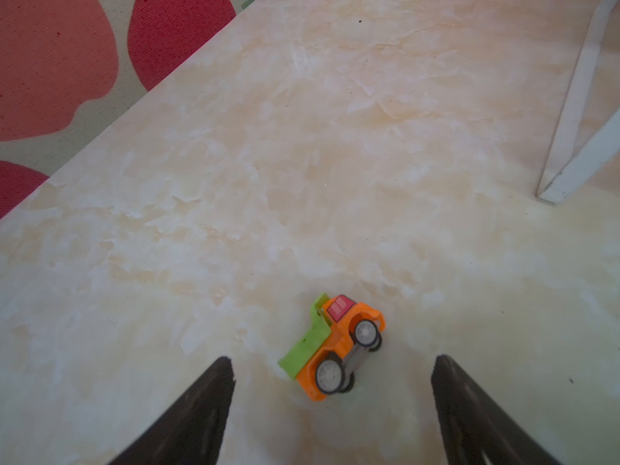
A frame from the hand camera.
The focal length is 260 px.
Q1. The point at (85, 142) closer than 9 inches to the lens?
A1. no

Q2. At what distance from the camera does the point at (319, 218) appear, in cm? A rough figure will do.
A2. 18 centimeters

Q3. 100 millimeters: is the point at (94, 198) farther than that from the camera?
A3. yes

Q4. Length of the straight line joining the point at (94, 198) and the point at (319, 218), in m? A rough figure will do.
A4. 0.21 meters

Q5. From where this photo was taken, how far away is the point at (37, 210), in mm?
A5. 256 millimeters

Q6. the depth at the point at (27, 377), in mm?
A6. 184 millimeters

